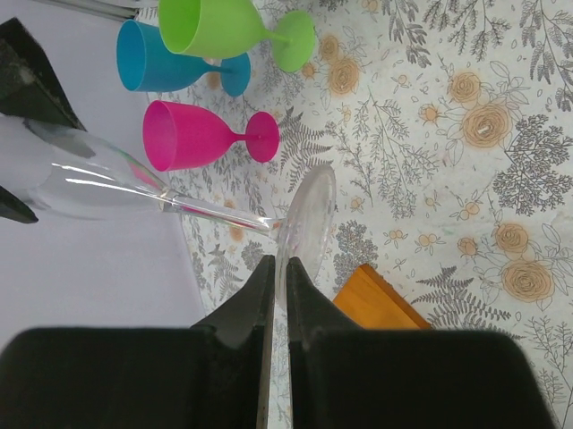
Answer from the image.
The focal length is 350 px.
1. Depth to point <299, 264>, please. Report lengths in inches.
Looks like 5.2 inches.
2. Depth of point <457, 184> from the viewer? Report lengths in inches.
13.6 inches, roughly.
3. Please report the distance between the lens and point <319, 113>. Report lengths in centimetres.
That's 44.8 centimetres.
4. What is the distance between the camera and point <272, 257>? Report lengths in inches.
I'd estimate 5.6 inches.
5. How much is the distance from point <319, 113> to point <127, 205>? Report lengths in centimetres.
About 32.0 centimetres apart.
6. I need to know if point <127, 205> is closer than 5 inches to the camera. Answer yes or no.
No
